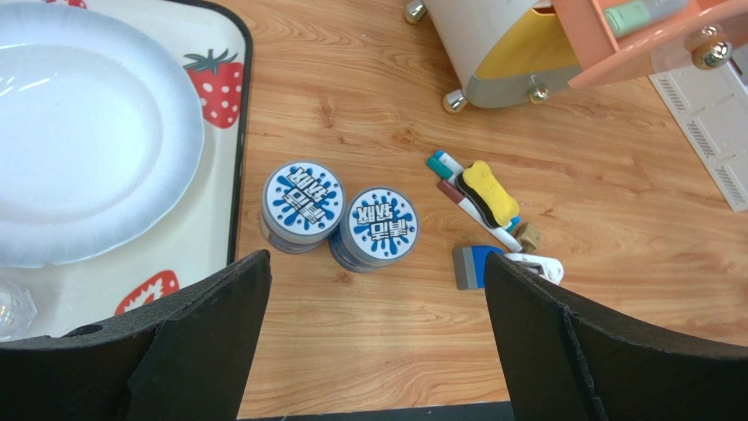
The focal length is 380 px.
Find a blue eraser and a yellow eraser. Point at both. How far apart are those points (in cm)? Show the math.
Blue eraser: at (474, 265), depth ≈ 37.9 cm
Yellow eraser: at (487, 189), depth ≈ 39.9 cm
Offset across the image ≈ 8.0 cm
Depth offset = 39.9 − 37.9 = 2.0 cm
Distance = √(offset across the image² + depth offset²) = √(8.0² + 2.0²) = 8.2 cm
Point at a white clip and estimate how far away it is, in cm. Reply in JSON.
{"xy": [540, 263], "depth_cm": 39.9}
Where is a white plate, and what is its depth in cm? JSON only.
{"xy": [79, 132], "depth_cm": 30.6}
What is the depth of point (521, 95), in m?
0.425
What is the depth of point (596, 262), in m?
0.460
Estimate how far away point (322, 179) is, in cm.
30.1
